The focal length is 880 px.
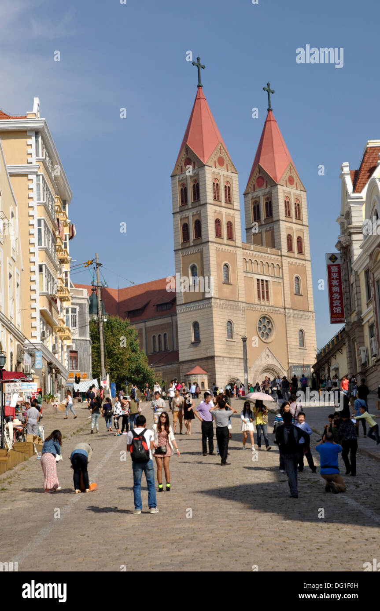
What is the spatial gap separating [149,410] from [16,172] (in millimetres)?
15579

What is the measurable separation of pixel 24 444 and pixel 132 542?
1439 cm

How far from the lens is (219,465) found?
68.5 feet

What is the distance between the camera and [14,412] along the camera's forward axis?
29.4 meters

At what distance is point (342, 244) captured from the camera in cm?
5450

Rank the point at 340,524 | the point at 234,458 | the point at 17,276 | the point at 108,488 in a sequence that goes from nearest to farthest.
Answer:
the point at 340,524
the point at 108,488
the point at 234,458
the point at 17,276

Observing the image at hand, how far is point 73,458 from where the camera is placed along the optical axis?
17062 mm

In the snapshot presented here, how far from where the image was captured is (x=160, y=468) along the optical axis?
17.0 metres

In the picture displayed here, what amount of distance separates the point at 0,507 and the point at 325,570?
29.4 ft

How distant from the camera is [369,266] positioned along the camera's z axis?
45.6 m

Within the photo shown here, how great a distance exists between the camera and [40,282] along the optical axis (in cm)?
4953

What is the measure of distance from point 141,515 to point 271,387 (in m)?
52.1

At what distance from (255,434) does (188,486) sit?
11.2 m

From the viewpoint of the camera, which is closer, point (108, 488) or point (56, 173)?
point (108, 488)

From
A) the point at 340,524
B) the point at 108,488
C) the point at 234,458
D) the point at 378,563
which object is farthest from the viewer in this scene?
the point at 234,458

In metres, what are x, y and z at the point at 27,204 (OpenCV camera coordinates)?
(-9.07, -5.64, 49.03)

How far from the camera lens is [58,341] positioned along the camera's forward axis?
57.9m

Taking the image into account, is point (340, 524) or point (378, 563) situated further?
point (340, 524)

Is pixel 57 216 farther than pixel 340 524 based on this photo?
Yes

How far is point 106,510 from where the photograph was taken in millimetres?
14945

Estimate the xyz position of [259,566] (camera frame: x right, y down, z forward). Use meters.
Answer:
(0.77, 2.89, 9.73)

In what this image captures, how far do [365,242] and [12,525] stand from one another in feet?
110

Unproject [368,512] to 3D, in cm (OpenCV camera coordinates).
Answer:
(280, 325, 1375)
